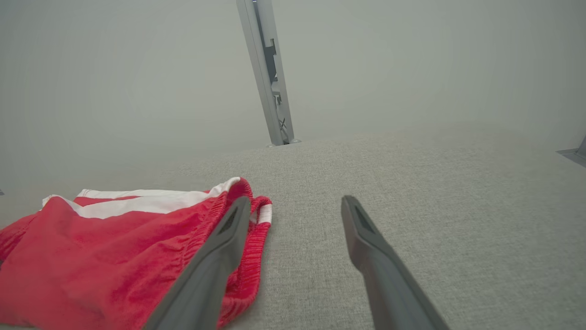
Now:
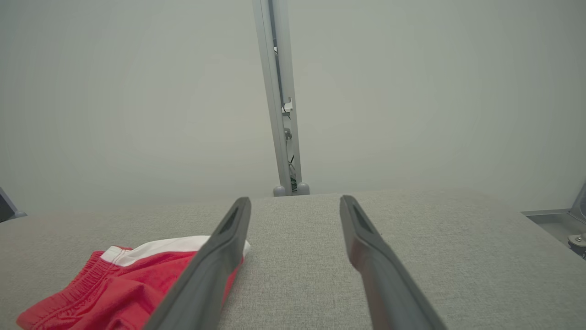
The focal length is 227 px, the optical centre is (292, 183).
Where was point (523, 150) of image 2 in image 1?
[530, 90]
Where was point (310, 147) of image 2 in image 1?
[300, 101]
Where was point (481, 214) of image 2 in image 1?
[489, 144]
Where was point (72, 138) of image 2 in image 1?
[45, 109]
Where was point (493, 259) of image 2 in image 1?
[506, 183]
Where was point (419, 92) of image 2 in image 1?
[417, 27]
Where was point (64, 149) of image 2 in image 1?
[39, 122]
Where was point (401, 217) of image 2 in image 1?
[400, 152]
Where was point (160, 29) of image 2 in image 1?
out of view
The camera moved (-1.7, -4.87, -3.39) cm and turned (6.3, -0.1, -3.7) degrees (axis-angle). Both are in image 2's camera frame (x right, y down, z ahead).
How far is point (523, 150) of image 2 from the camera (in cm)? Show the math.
Match in image 1: (530, 90)
Lens distortion: too large to triangulate
Depth ~ 64.0 cm
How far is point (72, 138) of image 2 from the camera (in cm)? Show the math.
Match in image 1: (45, 109)
Lens distortion: too large to triangulate
Depth ~ 65.8 cm
